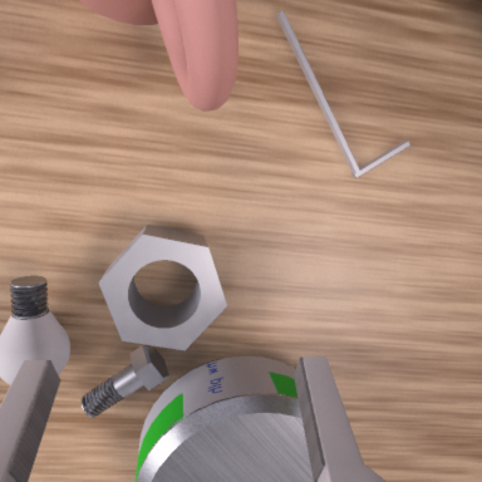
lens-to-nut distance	14 cm
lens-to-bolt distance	14 cm
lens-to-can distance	12 cm
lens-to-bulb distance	13 cm
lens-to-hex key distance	14 cm
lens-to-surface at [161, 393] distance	16 cm
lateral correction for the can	right
